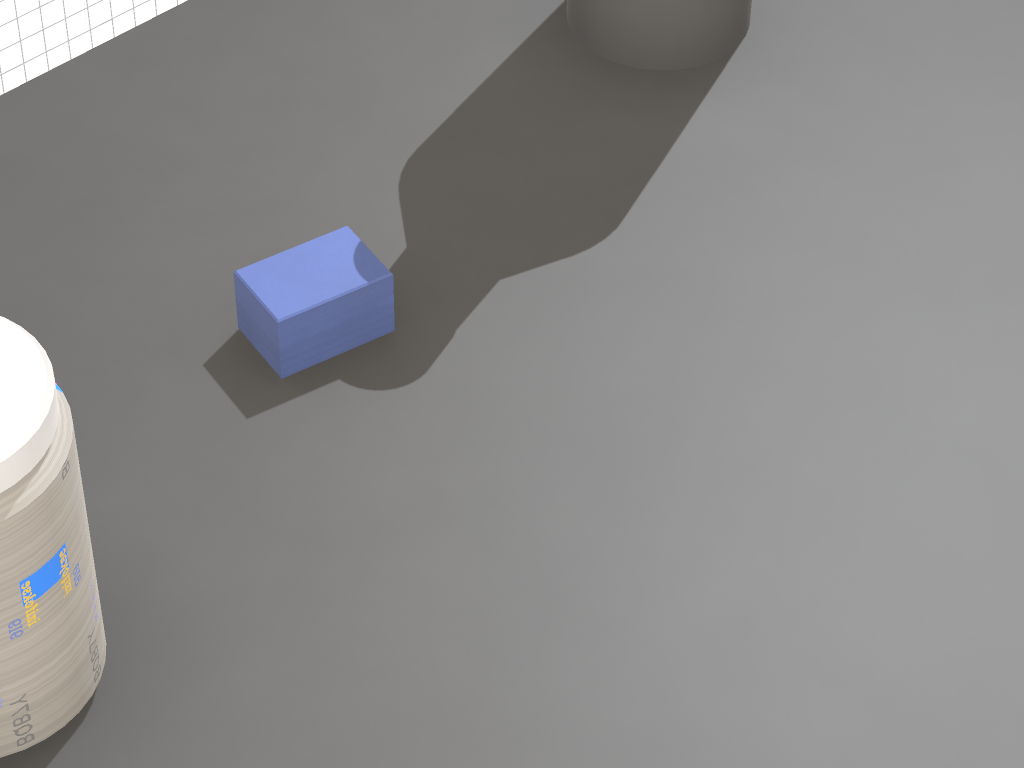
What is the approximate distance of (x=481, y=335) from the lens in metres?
0.938

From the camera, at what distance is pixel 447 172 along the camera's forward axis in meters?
1.005

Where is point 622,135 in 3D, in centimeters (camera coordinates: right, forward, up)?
(4.3, 102.2, 9.7)

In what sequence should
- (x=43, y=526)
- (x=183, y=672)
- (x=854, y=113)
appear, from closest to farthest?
1. (x=43, y=526)
2. (x=183, y=672)
3. (x=854, y=113)

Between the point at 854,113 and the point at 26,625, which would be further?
the point at 854,113

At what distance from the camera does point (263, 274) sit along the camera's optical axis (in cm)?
91.8

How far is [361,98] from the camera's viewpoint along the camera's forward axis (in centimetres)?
103.8

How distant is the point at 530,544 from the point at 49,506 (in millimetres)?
185

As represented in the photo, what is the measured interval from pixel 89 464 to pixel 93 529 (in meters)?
0.031

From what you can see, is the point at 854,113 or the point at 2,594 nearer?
the point at 2,594

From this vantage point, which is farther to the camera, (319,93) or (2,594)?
(319,93)

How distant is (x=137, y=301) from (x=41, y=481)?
220 mm

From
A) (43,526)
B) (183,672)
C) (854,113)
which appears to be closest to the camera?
(43,526)

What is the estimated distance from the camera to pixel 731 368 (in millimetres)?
927

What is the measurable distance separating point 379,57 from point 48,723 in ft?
1.193

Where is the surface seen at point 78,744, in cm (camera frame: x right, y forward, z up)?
(-13.3, 80.3, -11.1)

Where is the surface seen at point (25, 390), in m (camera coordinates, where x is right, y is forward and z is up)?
(-0.137, 0.738, -0.002)

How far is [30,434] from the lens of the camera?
0.727m

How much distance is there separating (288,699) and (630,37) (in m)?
0.349

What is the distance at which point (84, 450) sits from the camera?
89.5 cm

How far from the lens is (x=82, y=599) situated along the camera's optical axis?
2.570 ft

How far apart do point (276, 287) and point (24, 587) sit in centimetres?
19.6

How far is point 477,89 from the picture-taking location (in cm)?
104.2
